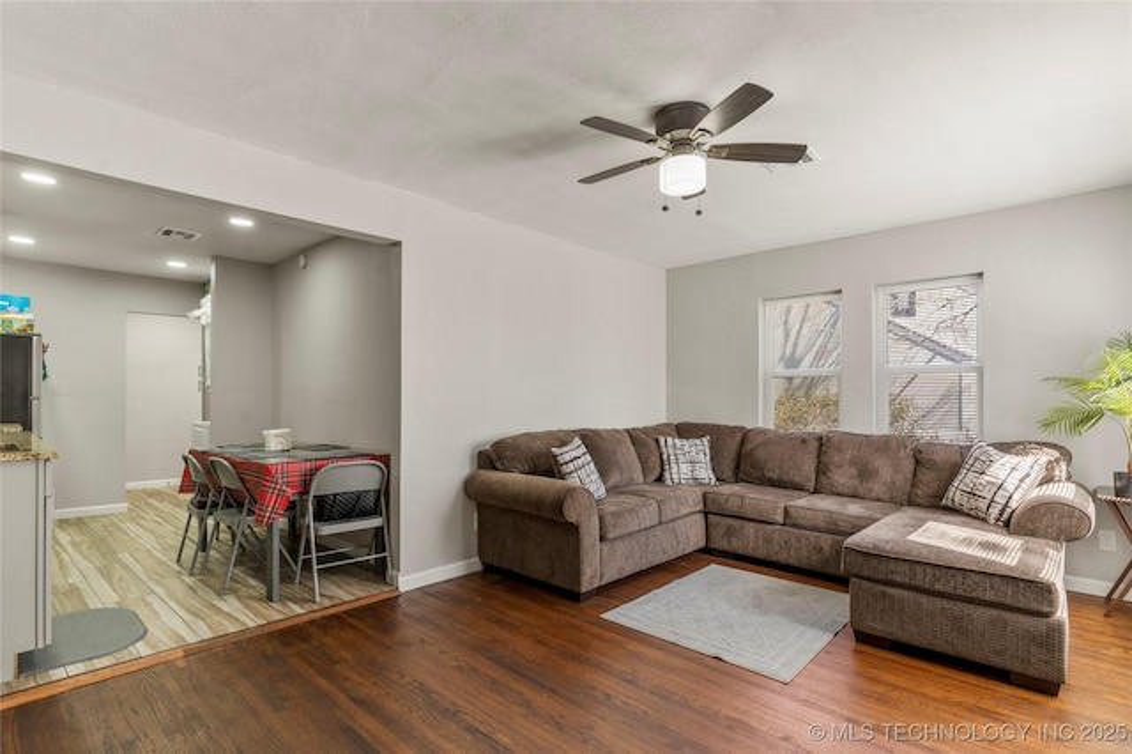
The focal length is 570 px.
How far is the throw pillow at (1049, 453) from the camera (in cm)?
350.1
